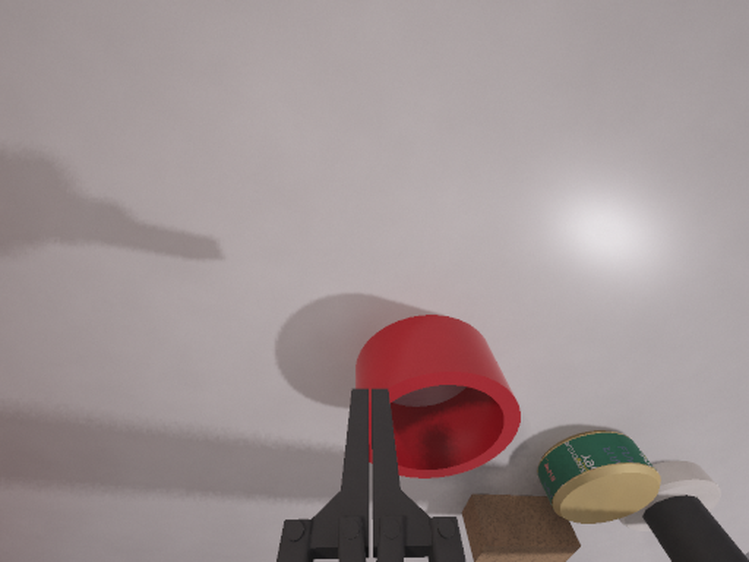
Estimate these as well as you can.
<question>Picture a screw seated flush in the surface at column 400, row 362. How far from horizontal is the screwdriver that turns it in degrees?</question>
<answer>About 0 degrees</answer>
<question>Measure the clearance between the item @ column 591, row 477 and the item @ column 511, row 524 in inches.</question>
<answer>About 0.8 in</answer>
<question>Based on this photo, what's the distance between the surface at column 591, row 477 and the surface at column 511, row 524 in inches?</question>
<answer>About 3.7 in</answer>
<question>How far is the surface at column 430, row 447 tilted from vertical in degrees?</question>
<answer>About 0 degrees</answer>
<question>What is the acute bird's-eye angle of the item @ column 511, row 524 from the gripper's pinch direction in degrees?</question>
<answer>About 9 degrees</answer>
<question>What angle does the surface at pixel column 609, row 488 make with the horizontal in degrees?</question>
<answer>About 0 degrees</answer>
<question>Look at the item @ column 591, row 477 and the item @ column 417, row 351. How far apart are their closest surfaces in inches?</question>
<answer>About 4.0 in</answer>
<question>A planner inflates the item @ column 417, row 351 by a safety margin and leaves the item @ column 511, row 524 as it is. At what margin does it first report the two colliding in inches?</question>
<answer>About 5.0 in</answer>
